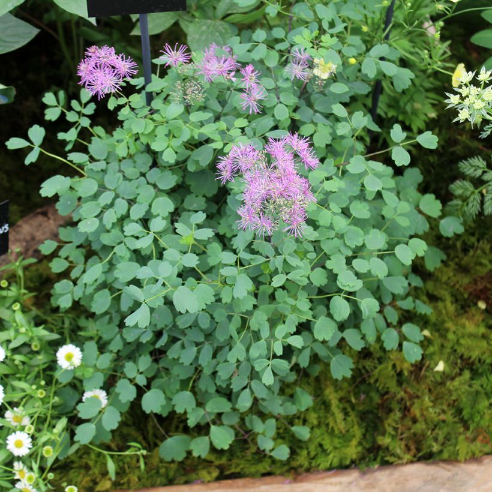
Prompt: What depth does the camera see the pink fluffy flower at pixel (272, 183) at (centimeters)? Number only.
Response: 75

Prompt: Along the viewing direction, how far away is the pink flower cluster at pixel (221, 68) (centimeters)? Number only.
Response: 83

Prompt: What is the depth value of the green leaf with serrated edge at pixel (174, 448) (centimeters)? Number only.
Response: 87

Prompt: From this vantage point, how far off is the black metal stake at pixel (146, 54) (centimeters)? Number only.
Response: 84

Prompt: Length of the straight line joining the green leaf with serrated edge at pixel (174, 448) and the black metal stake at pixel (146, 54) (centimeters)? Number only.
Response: 41

